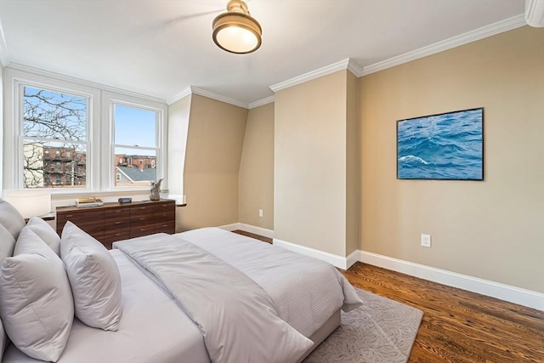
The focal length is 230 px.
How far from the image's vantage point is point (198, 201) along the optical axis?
4.34 metres

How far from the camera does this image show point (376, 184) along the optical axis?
3061mm

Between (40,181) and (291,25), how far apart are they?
151 inches

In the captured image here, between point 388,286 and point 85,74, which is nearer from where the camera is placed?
point 388,286

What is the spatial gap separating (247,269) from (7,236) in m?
1.26

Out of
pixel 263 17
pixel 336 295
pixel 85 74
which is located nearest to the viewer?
pixel 336 295

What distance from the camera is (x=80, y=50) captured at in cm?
265

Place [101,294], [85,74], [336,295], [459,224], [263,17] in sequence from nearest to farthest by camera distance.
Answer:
[101,294] < [336,295] < [263,17] < [459,224] < [85,74]

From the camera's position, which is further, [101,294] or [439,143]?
[439,143]

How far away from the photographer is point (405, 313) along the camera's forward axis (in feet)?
6.63

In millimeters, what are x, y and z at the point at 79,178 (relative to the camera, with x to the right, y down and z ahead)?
(-2932, -52, 3535)

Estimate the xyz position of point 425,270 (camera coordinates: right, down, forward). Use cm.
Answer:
(178, 103, 269)

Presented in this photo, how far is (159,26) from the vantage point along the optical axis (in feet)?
7.38

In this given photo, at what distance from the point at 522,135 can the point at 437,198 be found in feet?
2.95

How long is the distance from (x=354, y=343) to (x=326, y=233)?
5.04 feet

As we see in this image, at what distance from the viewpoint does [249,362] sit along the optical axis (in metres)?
1.06

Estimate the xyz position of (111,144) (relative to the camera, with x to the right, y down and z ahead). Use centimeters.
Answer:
(-262, -61, 379)

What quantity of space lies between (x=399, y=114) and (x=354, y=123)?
53 centimetres

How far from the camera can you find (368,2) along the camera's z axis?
1924mm

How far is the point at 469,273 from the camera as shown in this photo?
2430 millimetres

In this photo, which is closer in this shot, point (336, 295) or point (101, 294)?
point (101, 294)

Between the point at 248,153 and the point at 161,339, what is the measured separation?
4.04m

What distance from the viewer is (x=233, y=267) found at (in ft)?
5.02
